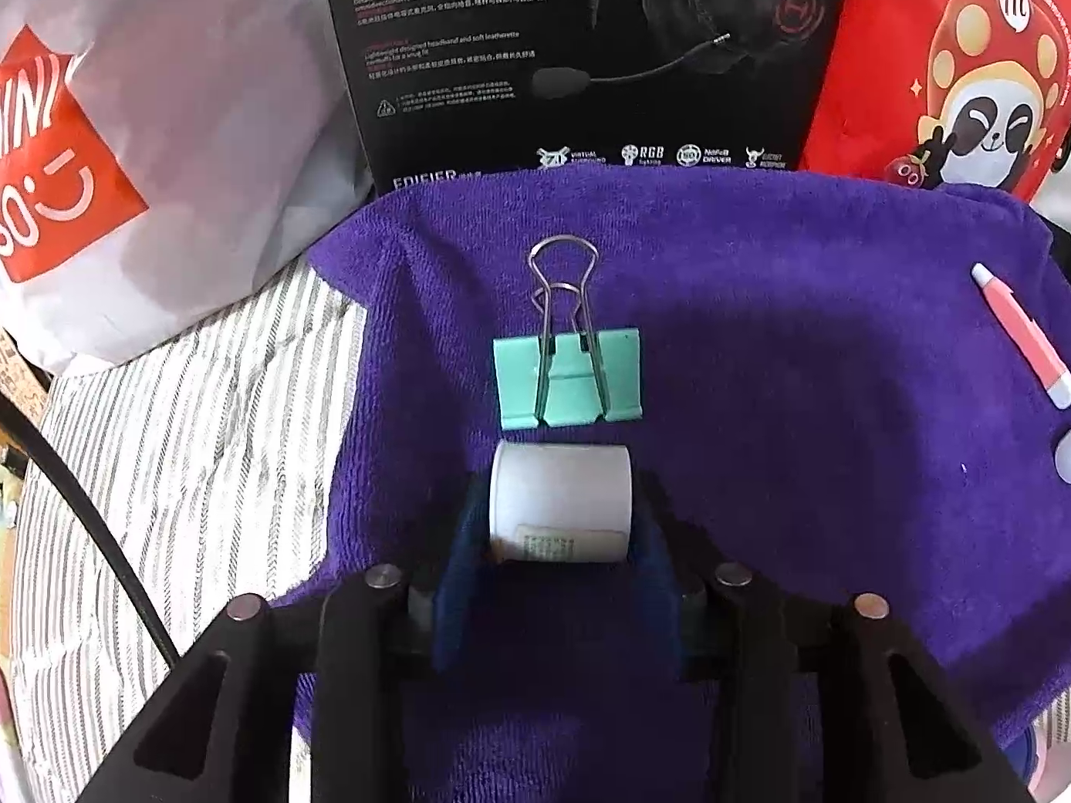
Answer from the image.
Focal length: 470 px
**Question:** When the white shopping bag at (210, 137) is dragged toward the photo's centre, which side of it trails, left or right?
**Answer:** left

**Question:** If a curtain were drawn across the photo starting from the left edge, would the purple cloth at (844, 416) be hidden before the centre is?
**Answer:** no

